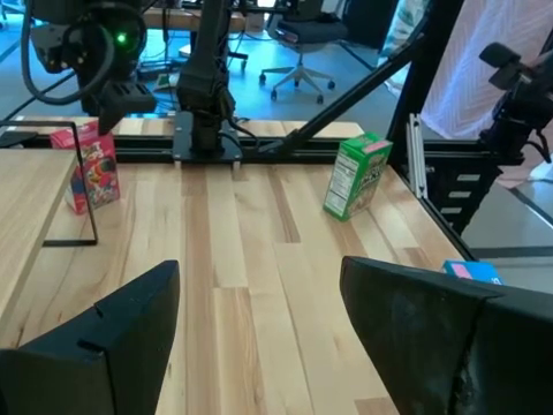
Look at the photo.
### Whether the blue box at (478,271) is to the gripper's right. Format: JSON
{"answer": true}

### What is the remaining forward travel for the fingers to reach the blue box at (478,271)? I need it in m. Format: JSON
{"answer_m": 0.213}

